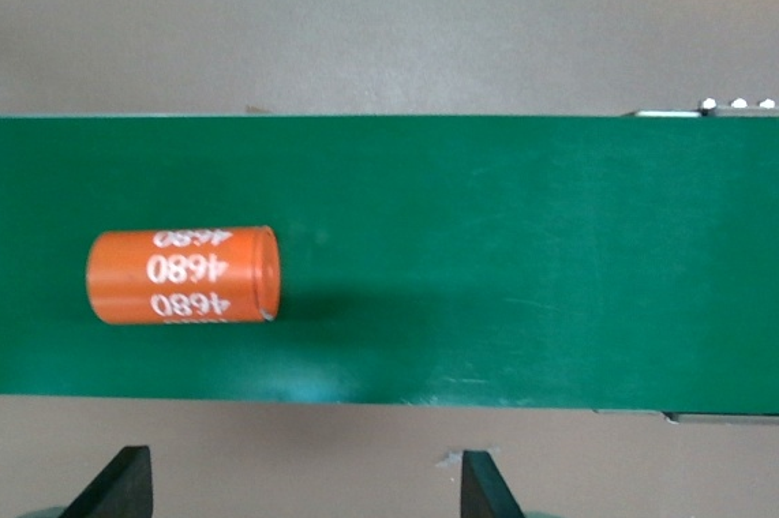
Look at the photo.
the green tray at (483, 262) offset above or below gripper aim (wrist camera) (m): up by 0.05
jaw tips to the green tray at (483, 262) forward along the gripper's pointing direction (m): 0.11
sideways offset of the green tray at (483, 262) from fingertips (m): right by 0.08
